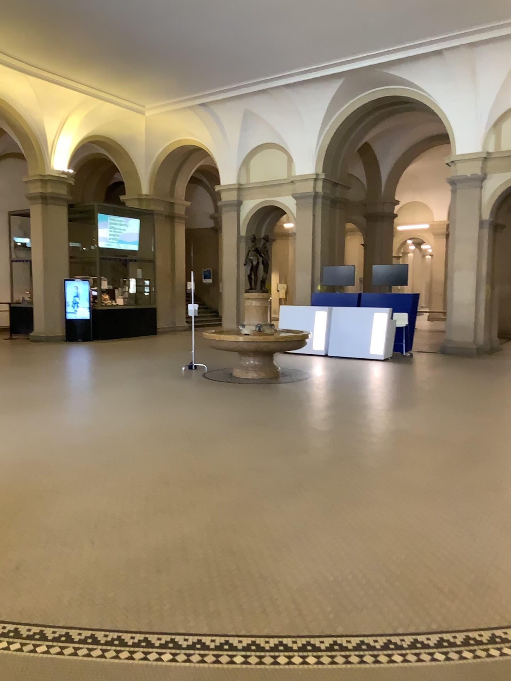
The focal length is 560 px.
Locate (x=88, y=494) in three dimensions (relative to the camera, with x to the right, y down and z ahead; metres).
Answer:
(-1.25, 1.21, 4.23)

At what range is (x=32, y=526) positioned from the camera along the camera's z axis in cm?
368

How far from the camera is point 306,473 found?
187 inches

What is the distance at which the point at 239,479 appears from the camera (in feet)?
15.2

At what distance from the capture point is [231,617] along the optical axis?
2.71 metres

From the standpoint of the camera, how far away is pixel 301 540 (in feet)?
11.6

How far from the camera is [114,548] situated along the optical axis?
11.2 ft

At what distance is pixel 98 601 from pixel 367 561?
59.0 inches

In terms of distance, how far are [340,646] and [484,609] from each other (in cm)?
81

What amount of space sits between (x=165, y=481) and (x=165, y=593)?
164 cm

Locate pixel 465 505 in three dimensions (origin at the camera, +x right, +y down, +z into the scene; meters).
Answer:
(1.53, 1.25, 4.08)

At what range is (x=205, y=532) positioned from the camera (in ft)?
11.9

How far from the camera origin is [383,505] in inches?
161

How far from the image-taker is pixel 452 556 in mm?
3342

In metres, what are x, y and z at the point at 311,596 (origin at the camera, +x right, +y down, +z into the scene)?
(0.29, 1.35, 2.90)
